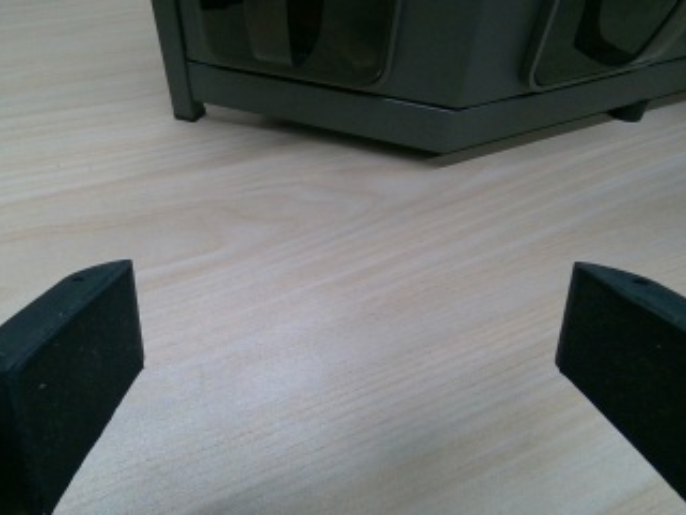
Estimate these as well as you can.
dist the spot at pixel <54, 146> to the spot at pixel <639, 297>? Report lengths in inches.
8.4 inches
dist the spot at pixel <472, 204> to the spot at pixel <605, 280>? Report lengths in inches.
3.9 inches
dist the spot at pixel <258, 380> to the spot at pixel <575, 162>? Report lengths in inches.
6.5 inches
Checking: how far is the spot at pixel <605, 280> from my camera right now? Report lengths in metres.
0.083 metres
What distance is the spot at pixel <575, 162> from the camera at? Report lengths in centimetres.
20.5 centimetres
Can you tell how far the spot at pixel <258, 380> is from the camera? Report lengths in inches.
4.7 inches
